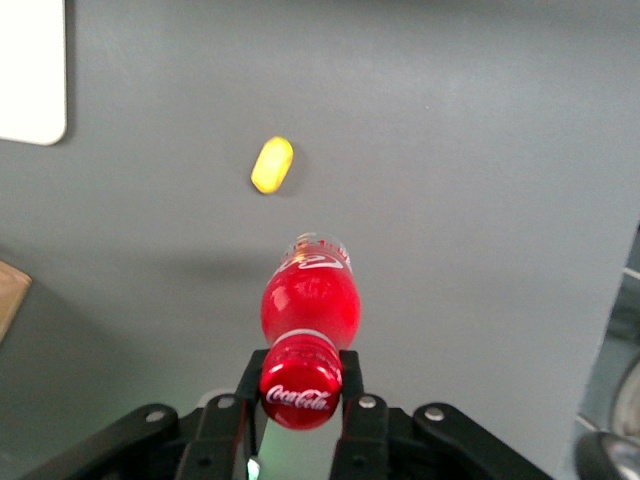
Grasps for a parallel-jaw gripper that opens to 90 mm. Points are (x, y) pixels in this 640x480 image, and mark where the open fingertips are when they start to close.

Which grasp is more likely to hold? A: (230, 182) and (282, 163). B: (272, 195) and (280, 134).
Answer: B

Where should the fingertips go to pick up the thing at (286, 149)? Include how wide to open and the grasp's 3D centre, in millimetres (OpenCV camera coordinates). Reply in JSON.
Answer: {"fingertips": [[253, 155], [293, 174]], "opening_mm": 64, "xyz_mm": [-76, -112, 573]}

